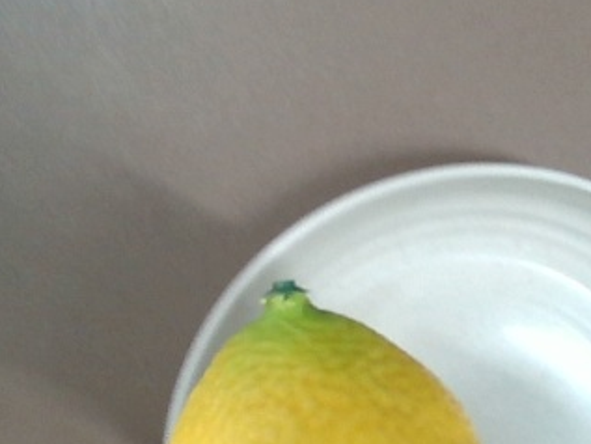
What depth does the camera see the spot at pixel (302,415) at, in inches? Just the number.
4.7
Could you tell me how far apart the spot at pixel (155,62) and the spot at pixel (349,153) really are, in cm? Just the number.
6.7
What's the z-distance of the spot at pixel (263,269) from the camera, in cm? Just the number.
21.5
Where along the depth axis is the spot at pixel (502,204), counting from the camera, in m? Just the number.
0.220
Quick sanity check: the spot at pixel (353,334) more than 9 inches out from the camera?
No.
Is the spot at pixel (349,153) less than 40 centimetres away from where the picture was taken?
Yes.
